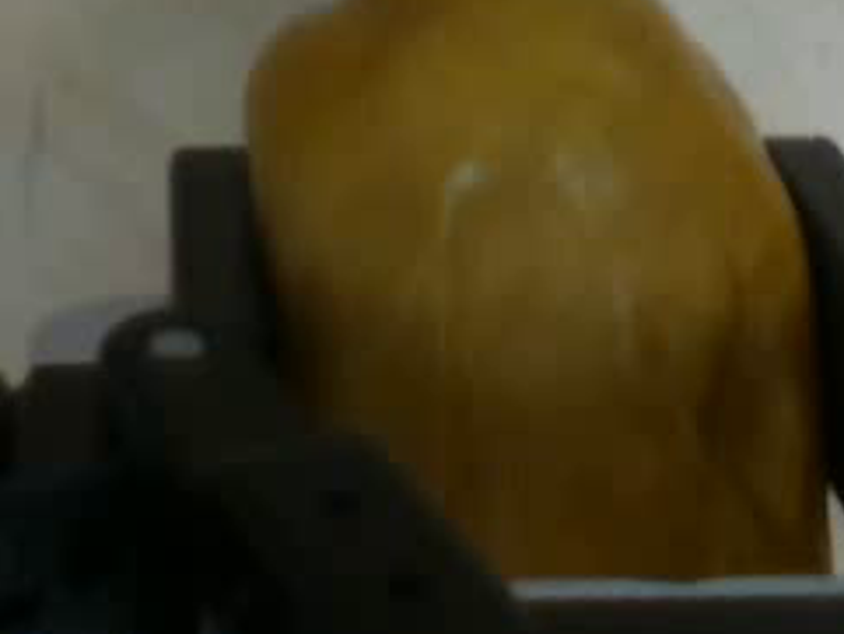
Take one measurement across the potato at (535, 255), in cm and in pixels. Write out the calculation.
Actual size ≈ 4.0 cm
Edge pixels: (279, 276), (799, 235)
Size in pixels = √((799 - 279)² + (276 - 235)²) = 522 px
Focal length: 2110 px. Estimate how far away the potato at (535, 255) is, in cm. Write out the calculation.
Distance = focal length · actual size / size in pixels = 2110 · 4.0 / 522 = 16.2 cm
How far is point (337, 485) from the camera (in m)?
0.12
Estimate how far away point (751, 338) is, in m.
0.16
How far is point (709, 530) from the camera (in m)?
0.15
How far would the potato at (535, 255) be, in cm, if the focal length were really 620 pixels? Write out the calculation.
Distance = focal length · actual size / size in pixels = 620 · 4.0 / 522 = 4.8 cm
